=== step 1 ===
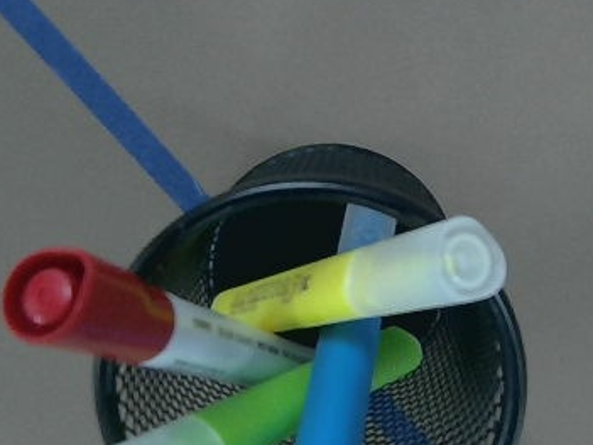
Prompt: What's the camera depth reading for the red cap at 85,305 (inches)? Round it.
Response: 5 inches

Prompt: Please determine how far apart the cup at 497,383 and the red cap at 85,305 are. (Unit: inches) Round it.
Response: 4 inches

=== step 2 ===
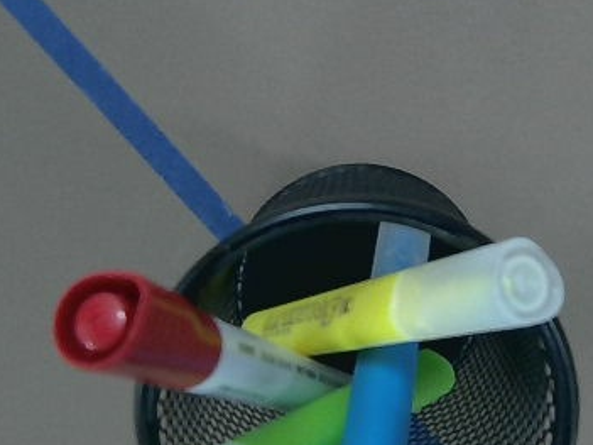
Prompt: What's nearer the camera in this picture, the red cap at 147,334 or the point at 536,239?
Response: the red cap at 147,334

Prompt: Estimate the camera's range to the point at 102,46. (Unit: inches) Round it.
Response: 10 inches

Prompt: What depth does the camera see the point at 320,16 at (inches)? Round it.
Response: 9 inches

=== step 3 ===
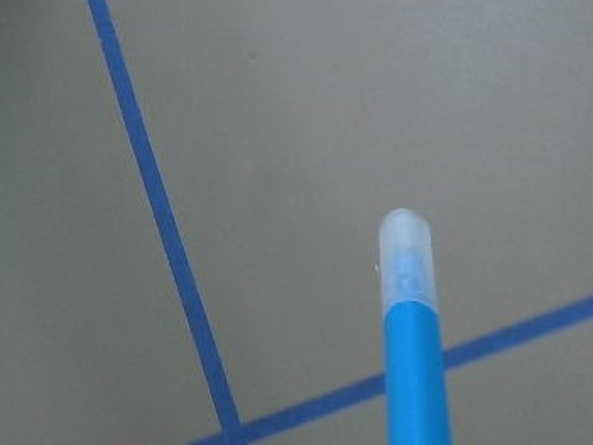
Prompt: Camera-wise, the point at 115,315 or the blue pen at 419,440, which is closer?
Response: the blue pen at 419,440

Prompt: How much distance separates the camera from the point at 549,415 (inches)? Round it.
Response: 14 inches

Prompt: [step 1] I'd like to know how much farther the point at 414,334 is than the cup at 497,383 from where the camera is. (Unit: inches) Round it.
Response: 3 inches

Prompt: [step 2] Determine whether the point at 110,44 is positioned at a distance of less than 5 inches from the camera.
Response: no

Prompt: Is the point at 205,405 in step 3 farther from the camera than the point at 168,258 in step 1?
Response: yes

